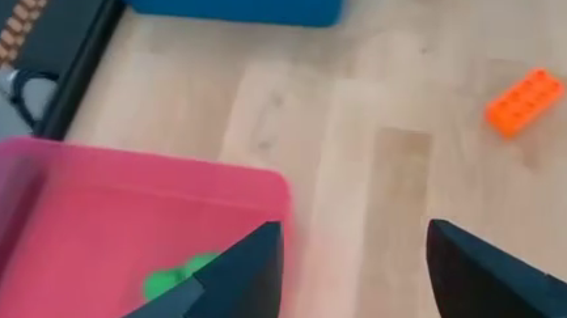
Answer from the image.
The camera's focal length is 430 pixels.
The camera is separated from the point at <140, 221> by 384 mm.
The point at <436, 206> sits 346 mm from the camera.
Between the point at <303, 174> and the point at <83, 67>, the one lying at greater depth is the point at <83, 67>.
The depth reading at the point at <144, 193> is 395 mm.
